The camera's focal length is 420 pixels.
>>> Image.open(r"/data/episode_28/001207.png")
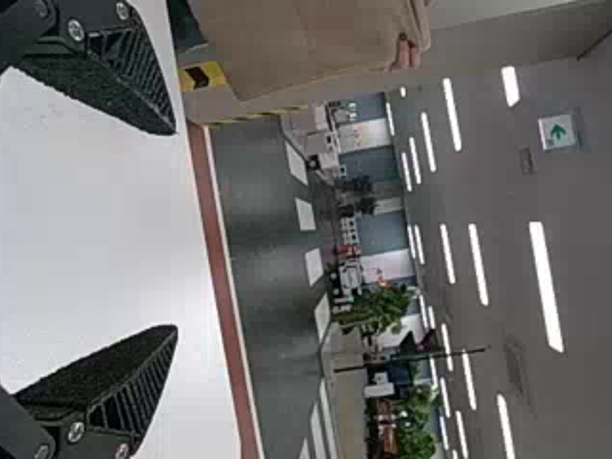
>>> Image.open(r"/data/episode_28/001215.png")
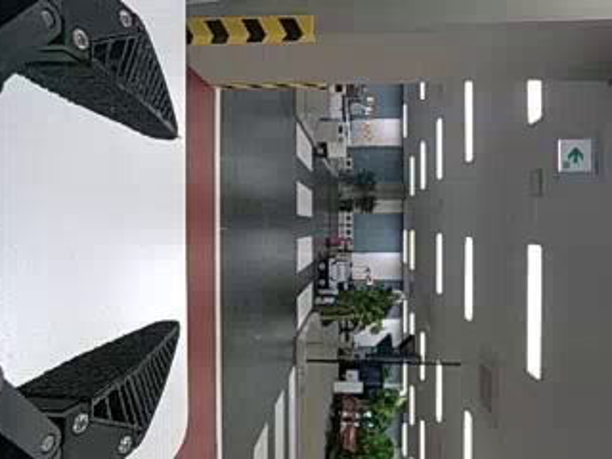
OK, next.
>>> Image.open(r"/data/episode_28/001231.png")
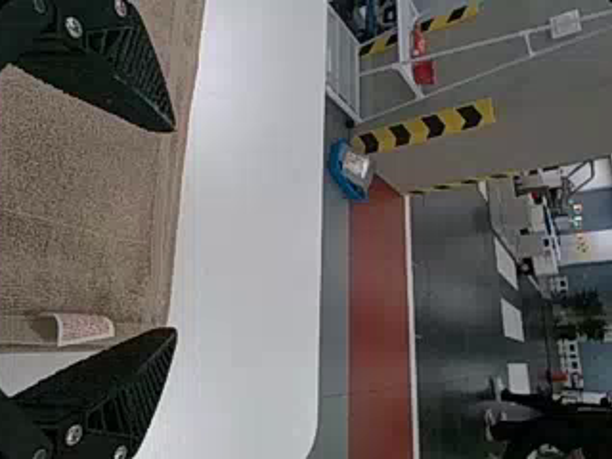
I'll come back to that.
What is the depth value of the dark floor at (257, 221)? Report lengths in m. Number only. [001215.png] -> 4.18
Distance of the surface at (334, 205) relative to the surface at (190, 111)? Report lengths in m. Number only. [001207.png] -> 6.66
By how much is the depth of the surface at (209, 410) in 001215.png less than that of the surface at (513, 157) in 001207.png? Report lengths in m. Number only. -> 1.24
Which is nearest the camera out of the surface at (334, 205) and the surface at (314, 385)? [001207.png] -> surface at (314, 385)
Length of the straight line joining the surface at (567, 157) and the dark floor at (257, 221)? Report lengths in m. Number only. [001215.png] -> 2.74
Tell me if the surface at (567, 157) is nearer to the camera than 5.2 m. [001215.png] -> yes
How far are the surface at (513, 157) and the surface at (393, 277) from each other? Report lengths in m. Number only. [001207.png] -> 5.02
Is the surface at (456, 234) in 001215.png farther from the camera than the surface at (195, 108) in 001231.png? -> yes
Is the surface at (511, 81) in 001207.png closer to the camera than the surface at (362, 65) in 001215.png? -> no
